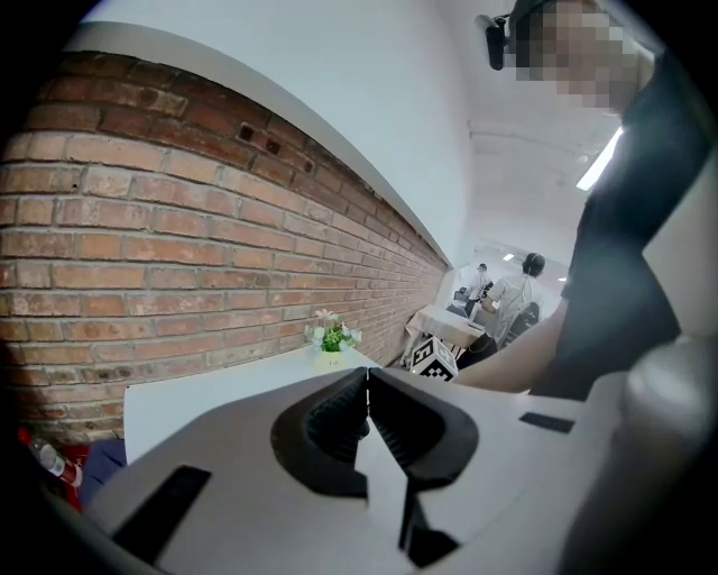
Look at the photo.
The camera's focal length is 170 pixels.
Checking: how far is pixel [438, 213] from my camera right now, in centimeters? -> 107.3 centimeters.
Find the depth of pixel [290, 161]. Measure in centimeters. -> 38.1 centimeters.
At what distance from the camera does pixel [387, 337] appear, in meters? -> 1.503 meters.
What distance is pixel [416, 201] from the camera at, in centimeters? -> 74.3 centimeters.
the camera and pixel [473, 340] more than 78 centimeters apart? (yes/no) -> Yes.
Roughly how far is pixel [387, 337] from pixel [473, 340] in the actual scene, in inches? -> 36.1 inches.
